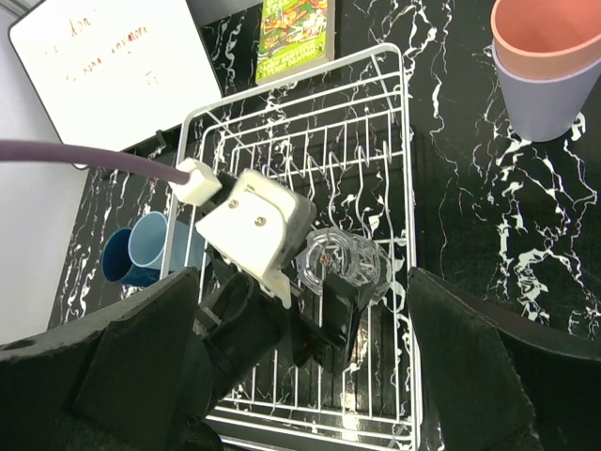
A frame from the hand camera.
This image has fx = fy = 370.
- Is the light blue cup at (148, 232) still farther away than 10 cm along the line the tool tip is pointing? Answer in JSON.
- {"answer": true}
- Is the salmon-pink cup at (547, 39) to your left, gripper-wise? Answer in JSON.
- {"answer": false}
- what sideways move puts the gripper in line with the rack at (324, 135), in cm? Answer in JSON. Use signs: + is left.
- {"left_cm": -3}
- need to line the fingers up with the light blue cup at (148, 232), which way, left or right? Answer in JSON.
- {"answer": "left"}
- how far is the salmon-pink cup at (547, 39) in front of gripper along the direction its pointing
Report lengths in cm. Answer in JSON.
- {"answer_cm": 26}
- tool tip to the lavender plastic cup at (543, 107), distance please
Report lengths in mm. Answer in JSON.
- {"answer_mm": 306}
